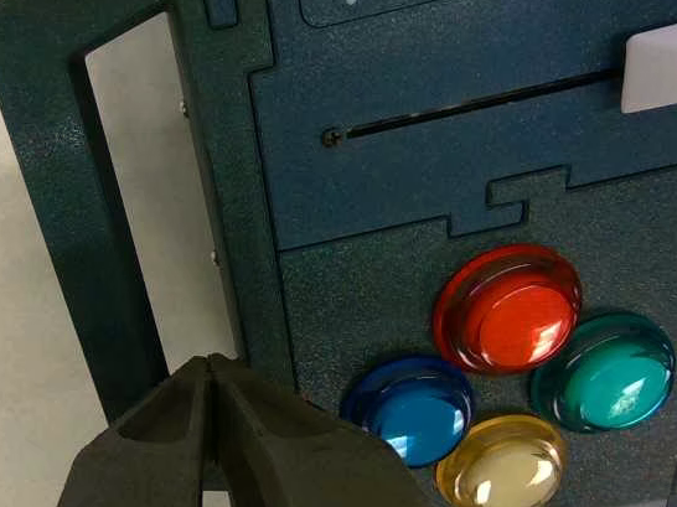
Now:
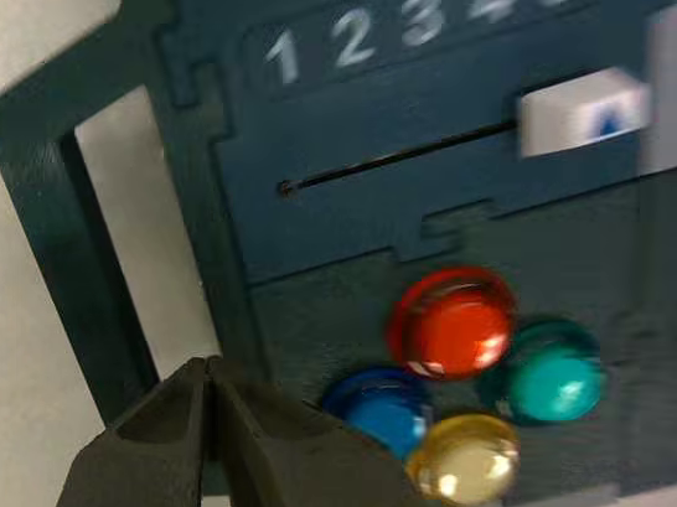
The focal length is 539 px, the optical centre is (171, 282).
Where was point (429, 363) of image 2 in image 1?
[475, 354]
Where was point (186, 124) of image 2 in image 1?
[219, 53]
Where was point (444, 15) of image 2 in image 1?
out of view
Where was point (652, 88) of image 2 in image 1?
out of view
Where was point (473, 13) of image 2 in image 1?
out of view
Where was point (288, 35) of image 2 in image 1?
out of view
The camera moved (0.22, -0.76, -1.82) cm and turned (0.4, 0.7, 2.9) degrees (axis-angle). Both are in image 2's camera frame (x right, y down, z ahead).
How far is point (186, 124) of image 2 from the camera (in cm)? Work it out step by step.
In image 1: (219, 53)
Lens distortion: small
Without the rotation = (219, 53) rotated by (-0.4, -0.7, -2.9) degrees = (201, 56)
Disparity in y = 56 - 124 = -68 px
Pixels from centre = 56 - 282 = -226 px
Depth = (focal length · move down - pixels from centre · move ahead) / disparity = (539 · (-0.76) - (-226) · (-1.82)) / (-68) = (-409.64 - 411.32) / (-68) = -820.96 / (-68) = 12.1 cm
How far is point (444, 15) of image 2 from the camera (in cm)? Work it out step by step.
In image 1: out of view, so can't triangulate
Depth by eye ≈ 11.2 cm
